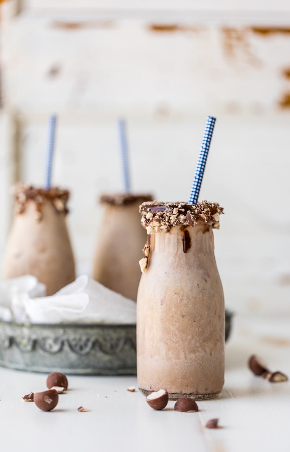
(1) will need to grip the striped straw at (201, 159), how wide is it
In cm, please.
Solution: 0.6 cm
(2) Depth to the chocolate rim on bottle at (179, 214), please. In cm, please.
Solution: 60.8 cm
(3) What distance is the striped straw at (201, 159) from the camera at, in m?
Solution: 0.630 m
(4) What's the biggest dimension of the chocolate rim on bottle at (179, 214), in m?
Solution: 0.058 m
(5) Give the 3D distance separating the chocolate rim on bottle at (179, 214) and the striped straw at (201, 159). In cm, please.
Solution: 5.0 cm
